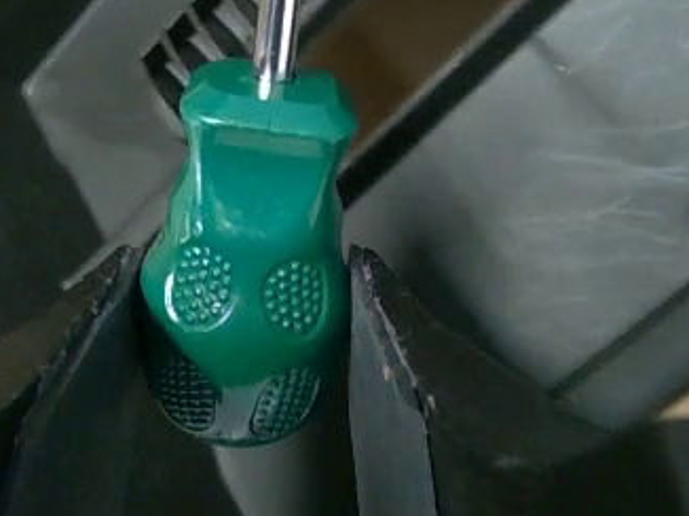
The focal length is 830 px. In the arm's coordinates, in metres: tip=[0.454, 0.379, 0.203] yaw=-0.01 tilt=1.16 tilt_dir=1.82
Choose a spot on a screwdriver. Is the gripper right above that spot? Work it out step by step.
Screwdriver: pixel (244, 278)
Where the gripper would land: (367, 284)
Gap right in the picture: about 0.017 m, after correcting for the viewing angle (in raw pixels, the point is left of the landing spot)
Gap up in the picture: about -0.005 m
Picture right, in the arm's axes = (cos(yaw), sin(yaw)) = (cos(-0.01), sin(-0.01)) = (1.000, -0.010)
Picture up, in the arm's axes = (-sin(yaw), cos(yaw)) = (0.010, 1.000)
Move = gap right * picture right + gap up * picture up = 0.017 * (1.000, -0.010) + (-0.005) * (0.010, 1.000) = (0.017, -0.005) m
Target = tip + move = (0.454, 0.379) + (0.017, -0.005) = (0.471, 0.374) m
Distance to move = sqrt(0.017^2 + (-0.005)^2) = 0.018 m
Lined up (within 0.02 m)? 0.018 < 0.02, so yes
